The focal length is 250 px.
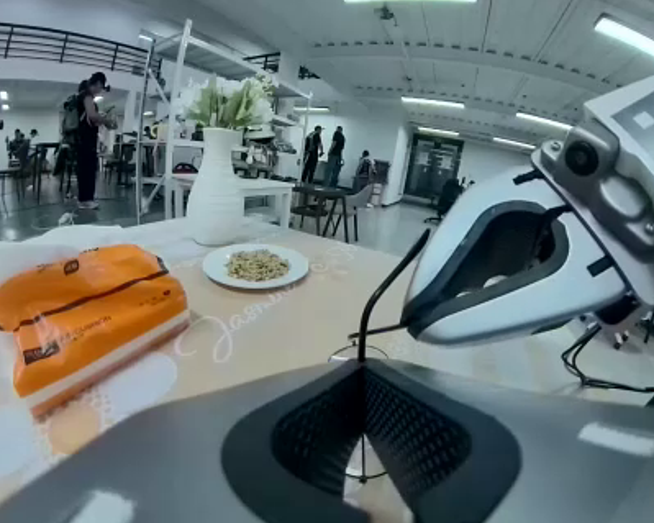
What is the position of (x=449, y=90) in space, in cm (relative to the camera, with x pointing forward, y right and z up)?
(371.9, 230.6, 328.2)

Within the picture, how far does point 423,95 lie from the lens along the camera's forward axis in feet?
12.786

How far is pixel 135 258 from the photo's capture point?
18.7cm

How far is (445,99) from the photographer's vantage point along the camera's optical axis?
3842 mm

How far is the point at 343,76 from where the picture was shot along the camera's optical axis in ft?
13.129

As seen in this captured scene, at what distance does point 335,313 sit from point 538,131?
244.52 inches

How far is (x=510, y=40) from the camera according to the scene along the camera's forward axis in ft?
5.974

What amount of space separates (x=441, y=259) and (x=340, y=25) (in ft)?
13.016

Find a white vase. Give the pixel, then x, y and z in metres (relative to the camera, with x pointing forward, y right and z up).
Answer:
(215, 194), at (0.398, -0.191, 0.111)

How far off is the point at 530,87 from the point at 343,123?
3.533 metres

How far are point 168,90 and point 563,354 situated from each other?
267.7 cm

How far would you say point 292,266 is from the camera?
37.7 centimetres

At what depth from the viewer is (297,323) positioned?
0.857 ft

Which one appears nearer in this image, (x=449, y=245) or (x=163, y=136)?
(x=449, y=245)

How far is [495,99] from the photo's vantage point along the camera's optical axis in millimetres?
3494

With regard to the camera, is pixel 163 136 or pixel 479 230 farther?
pixel 163 136

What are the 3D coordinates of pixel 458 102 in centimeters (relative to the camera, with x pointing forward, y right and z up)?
(378.4, 249.3, 308.6)

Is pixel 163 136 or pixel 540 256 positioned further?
pixel 163 136
